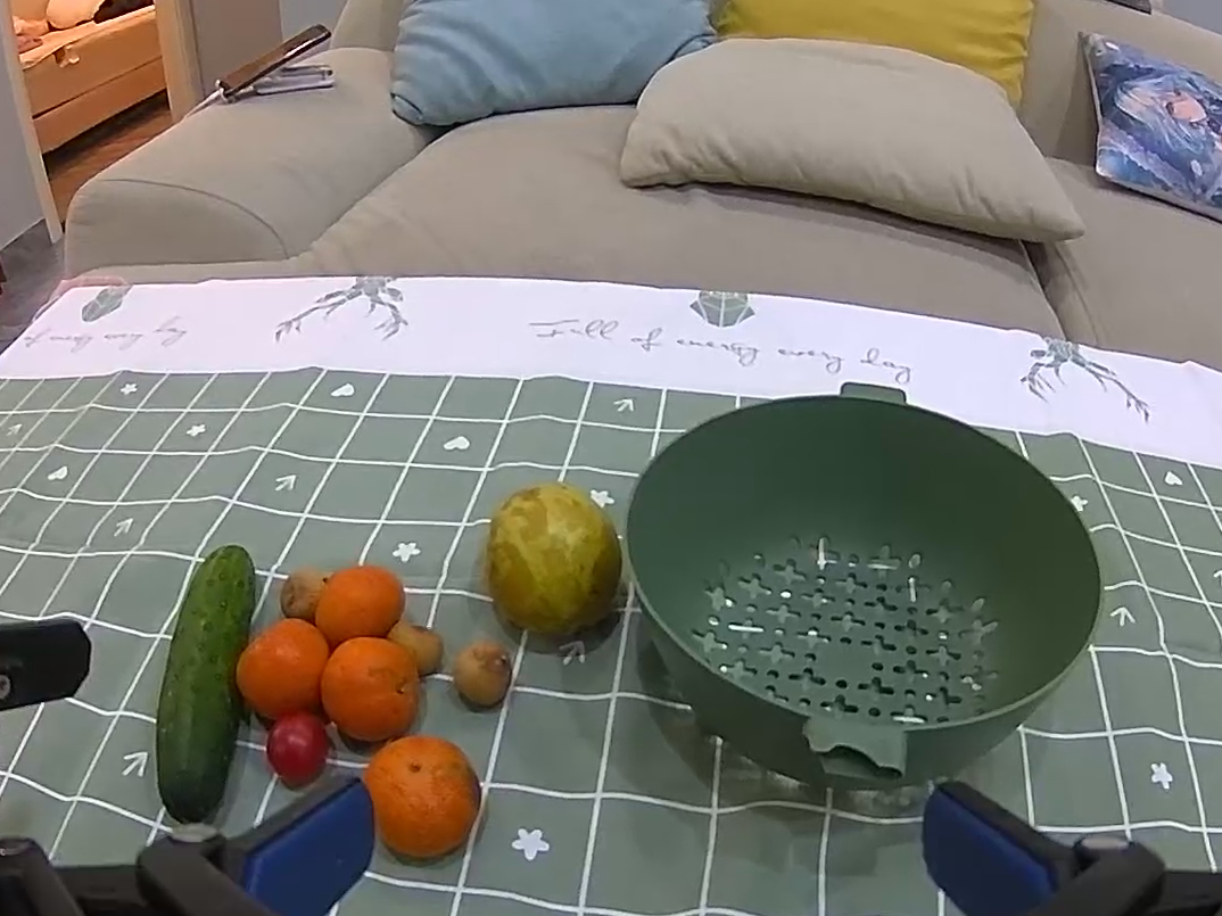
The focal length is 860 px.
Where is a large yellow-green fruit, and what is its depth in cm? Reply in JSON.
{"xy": [552, 544], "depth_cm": 36.2}
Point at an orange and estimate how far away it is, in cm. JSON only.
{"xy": [420, 781], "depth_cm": 30.0}
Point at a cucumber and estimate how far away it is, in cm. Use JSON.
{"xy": [198, 703], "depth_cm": 32.1}
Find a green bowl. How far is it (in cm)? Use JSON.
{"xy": [863, 585], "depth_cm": 42.2}
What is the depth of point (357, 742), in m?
0.35
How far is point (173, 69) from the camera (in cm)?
220.8
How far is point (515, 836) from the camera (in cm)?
32.2
